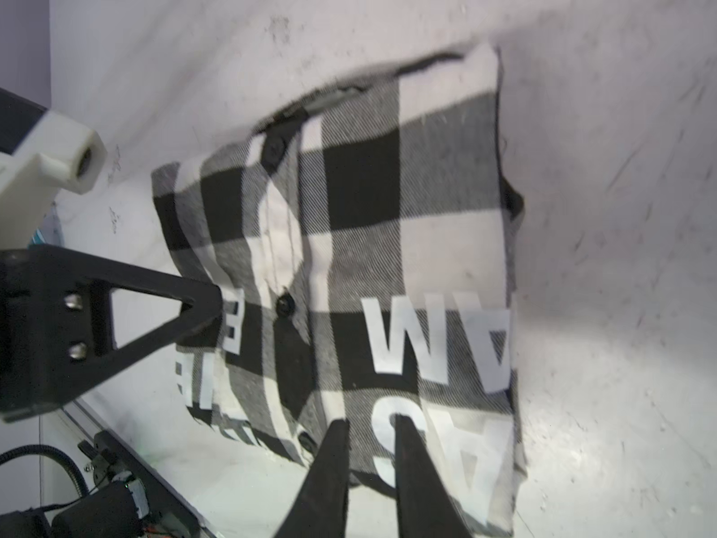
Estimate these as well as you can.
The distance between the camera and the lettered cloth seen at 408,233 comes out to 12.6 cm.
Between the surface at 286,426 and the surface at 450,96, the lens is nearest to the surface at 450,96.
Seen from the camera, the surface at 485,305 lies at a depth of 11.2 cm.
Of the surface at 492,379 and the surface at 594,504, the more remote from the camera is the surface at 594,504.
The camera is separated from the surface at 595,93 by 12.3 cm.
